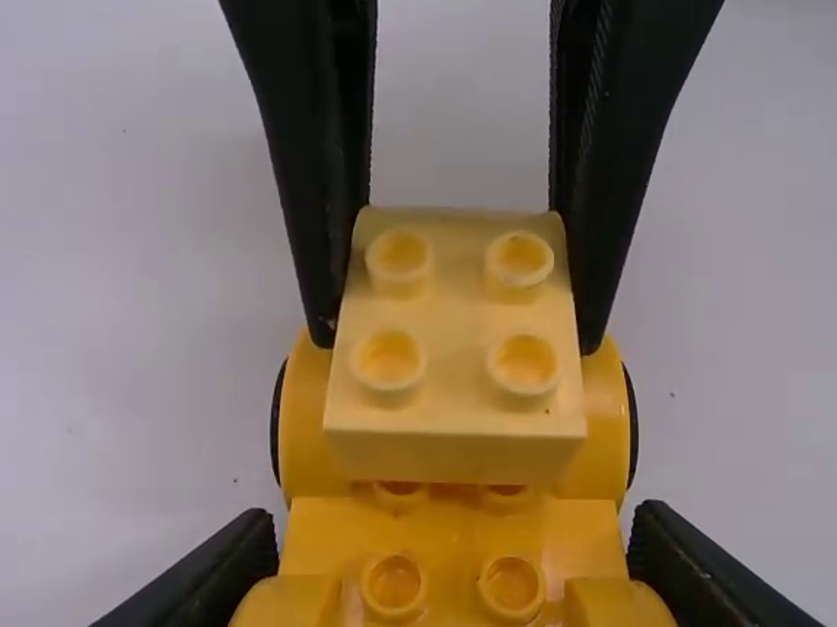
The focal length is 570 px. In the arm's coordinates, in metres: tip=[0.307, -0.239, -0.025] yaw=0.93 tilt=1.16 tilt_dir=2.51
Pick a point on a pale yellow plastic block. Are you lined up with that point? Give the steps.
Pale yellow plastic block: at (455, 318)
Going straight down, the gripper lands at: (452, 537)
Gap right in the picture ≈ 0.002 m
Gap up in the picture ≈ 0.018 m
Picture right, in the arm's axes = (cos(yaw), sin(yaw)) = (cos(0.93), sin(0.93)) = (0.598, 0.802)
Picture up, in the arm's axes = (-sin(yaw), cos(yaw)) = (-0.802, 0.598)
Move = gap right × picture right + gap up × picture up = 0.002 × (0.598, 0.802) + 0.018 × (-0.802, 0.598) = (-0.013, 0.012) m
New position = tip + move = (0.307, -0.239) + (-0.013, 0.012) = (0.294, -0.227) m
Length of the move = √((-0.013)² + 0.012²) = 0.018 m
Lined up (within 0.02 m)? 0.018 < 0.02, so yes
